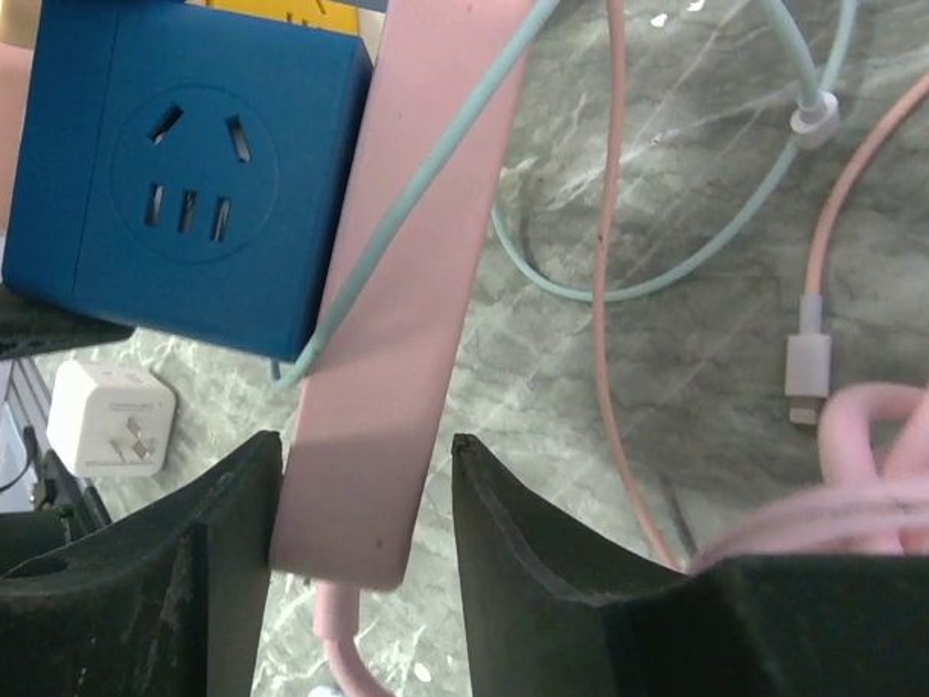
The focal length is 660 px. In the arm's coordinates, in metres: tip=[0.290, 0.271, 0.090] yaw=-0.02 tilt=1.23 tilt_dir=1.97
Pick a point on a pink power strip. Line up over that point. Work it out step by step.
Pink power strip: pixel (372, 402)
Where the gripper would land: (570, 453)
Error right in the image: about 0.020 m, after correcting for the viewing angle (in raw pixels, the point is left of the landing spot)
Error up in the image: about 0.006 m
Image right, in the arm's axes = (cos(yaw), sin(yaw)) = (cos(-0.02), sin(-0.02)) = (1.000, -0.020)
Image up, in the arm's axes = (-sin(yaw), cos(yaw)) = (0.020, 1.000)
Move = error right * image right + error up * image up = 0.020 * (1.000, -0.020) + 0.006 * (0.020, 1.000) = (0.020, 0.006) m
New position = tip + move = (0.290, 0.271) + (0.020, 0.006) = (0.310, 0.277) m
Distance to move = sqrt(0.020^2 + 0.006^2) = 0.021 m
Lined up to begin with (within 0.02 m)? 0.021 >= 0.02, so no
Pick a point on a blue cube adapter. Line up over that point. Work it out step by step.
Blue cube adapter: pixel (192, 110)
Where the gripper would land: (570, 453)
Error right in the image: about 0.013 m, after correcting for the viewing angle (in raw pixels, the point is left of the landing spot)
Error up in the image: about 0.056 m
Image right, in the arm's axes = (cos(yaw), sin(yaw)) = (cos(-0.02), sin(-0.02)) = (1.000, -0.020)
Image up, in the arm's axes = (-sin(yaw), cos(yaw)) = (0.020, 1.000)
Move = error right * image right + error up * image up = 0.013 * (1.000, -0.020) + 0.056 * (0.020, 1.000) = (0.014, 0.056) m
New position = tip + move = (0.290, 0.271) + (0.014, 0.056) = (0.304, 0.327) m
Distance to move = sqrt(0.014^2 + 0.056^2) = 0.058 m
Lined up to begin with (within 0.02 m)? 0.058 >= 0.02, so no
